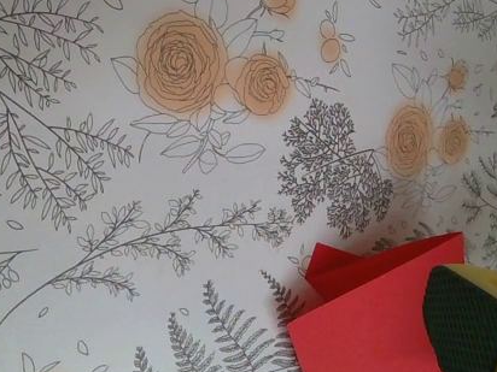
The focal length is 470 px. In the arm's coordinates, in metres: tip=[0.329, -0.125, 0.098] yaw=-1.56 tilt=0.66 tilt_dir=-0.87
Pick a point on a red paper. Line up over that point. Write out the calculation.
Red paper: at (364, 350)
Spot straight below the gripper: (70, 204)
Gap right in the picture ≈ 0.143 m
Gap up in the picture ≈ -0.091 m
Picture right, in the arm's axes = (cos(yaw), sin(yaw)) = (cos(-1.56), sin(-1.56)) = (0.011, -1.000)
Picture up, in the arm's axes = (-sin(yaw), cos(yaw)) = (1.000, 0.011)
Move = gap right × picture right + gap up × picture up = 0.143 × (0.011, -1.000) + (-0.091) × (1.000, 0.011) = (-0.089, -0.144) m
New position = tip + move = (0.329, -0.125) + (-0.089, -0.144) = (0.240, -0.269) m
Distance to move = √((-0.089)² + (-0.144)²) = 0.169 m
Lined up before moving (within 0.02 m)? 0.169 ≥ 0.02, so no
